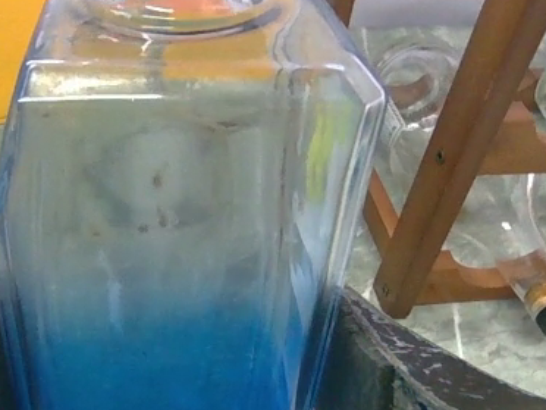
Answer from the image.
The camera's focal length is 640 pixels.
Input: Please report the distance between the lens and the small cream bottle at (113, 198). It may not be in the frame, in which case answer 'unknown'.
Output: unknown
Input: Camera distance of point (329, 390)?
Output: 12.0 centimetres.
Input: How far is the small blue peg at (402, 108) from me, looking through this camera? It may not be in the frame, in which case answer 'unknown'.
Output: unknown
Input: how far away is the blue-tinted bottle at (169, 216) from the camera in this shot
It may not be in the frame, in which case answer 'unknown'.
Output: 9.1 centimetres.
